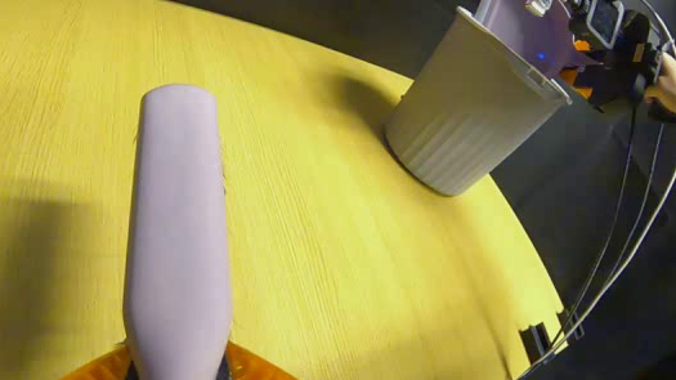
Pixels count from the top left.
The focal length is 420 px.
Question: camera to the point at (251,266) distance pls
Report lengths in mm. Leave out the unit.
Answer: 328

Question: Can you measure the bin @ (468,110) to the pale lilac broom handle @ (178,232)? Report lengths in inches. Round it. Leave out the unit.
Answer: 19

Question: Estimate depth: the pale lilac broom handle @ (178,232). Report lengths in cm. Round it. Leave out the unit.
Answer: 12

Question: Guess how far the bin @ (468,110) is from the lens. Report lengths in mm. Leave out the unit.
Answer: 532

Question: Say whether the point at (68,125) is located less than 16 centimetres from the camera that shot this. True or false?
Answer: false

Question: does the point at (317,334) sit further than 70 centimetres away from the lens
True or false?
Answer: false

